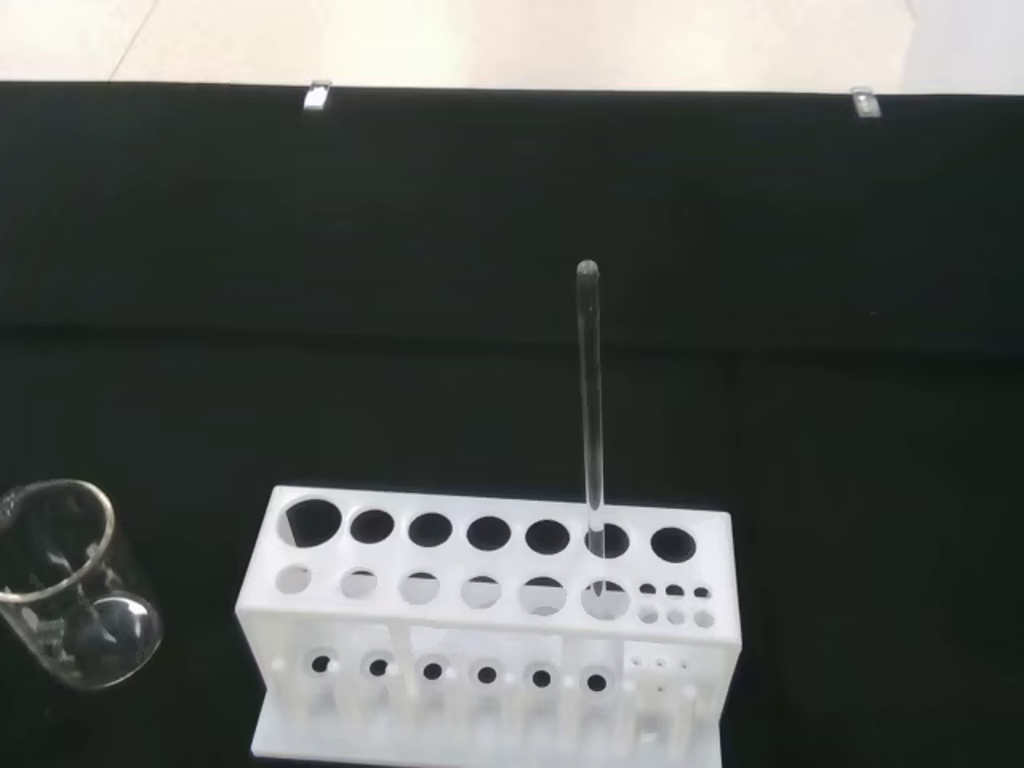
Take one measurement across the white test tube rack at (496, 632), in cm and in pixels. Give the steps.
Real size ≈ 22.6 cm
Opposite edges: (239, 620), (739, 648)
Size in pixels = √((739 − 239)² + (648 − 620)²) = 501 px
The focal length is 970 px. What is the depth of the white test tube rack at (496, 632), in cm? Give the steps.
Depth = focal length × real size / size in pixels = 970 × 22.6 / 501 = 43.8 cm
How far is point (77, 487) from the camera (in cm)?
48.3
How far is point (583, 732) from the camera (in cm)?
48.5
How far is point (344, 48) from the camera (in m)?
2.374
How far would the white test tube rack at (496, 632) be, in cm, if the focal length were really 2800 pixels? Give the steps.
Depth = focal length × real size / size in pixels = 2800 × 22.6 / 501 = 126.3 cm
